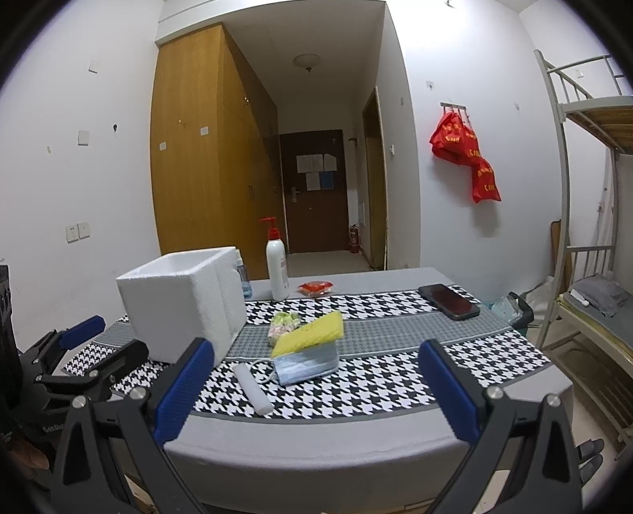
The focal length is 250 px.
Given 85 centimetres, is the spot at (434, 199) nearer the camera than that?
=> no
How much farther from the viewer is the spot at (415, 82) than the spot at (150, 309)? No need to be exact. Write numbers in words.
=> eighty-eight centimetres
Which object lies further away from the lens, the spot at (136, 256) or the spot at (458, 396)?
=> the spot at (136, 256)
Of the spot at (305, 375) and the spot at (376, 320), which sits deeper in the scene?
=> the spot at (376, 320)
